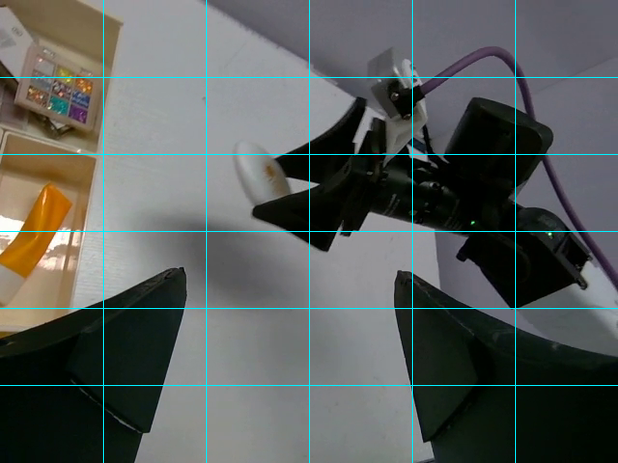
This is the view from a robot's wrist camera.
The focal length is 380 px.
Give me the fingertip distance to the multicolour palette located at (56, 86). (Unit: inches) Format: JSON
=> {"value_in": 15.4}
